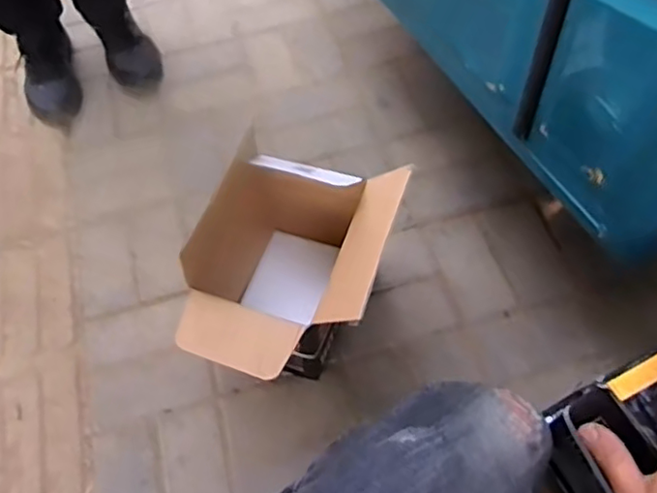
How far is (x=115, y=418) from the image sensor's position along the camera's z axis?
0.904 m

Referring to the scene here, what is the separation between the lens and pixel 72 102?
125.5cm

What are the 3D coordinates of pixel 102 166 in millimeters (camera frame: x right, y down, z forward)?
(-436, -154, 1155)

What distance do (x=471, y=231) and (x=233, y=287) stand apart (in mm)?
405

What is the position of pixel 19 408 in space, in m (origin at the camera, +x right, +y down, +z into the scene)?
(-0.482, 0.252, 0.923)

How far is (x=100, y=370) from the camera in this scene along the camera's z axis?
94.8 cm

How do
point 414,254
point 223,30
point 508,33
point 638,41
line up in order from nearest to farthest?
point 638,41 < point 508,33 < point 414,254 < point 223,30

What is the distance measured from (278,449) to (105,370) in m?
0.306

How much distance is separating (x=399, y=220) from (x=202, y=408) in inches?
17.68

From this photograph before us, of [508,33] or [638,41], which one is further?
[508,33]

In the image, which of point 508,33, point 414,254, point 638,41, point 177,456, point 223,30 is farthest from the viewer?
point 223,30

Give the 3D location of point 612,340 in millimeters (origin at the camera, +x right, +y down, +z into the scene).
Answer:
(387, 129, 865)

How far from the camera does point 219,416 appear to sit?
35.62 inches

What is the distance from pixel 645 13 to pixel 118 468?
83.5 centimetres

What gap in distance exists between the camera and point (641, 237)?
0.671m

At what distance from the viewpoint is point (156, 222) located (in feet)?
3.554

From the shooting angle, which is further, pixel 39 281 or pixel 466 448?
pixel 39 281

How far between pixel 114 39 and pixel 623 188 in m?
1.024

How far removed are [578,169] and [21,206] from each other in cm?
100.5

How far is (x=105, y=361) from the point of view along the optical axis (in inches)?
37.61

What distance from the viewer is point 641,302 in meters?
0.880

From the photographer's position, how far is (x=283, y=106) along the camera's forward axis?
1215 millimetres
